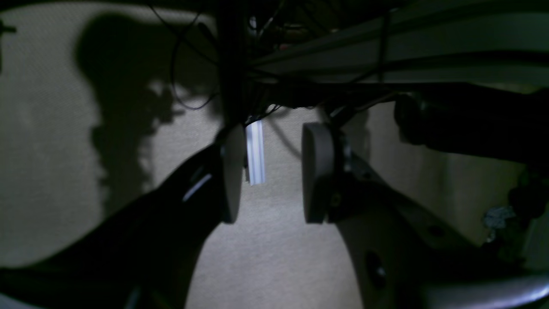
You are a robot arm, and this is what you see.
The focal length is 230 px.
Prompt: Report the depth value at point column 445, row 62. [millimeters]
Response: Seen from the camera, point column 445, row 62 lies at a depth of 170 millimeters.

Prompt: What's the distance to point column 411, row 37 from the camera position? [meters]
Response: In camera coordinates, point column 411, row 37 has a depth of 0.189 meters.

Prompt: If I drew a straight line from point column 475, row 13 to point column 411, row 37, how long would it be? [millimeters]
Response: Point column 475, row 13 and point column 411, row 37 sit about 48 millimeters from each other.

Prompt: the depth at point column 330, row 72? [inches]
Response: The camera is separated from point column 330, row 72 by 11.9 inches.

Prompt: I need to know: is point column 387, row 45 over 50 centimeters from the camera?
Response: No

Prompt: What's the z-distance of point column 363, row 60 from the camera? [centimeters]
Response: The distance from the camera to point column 363, row 60 is 24.6 centimeters.

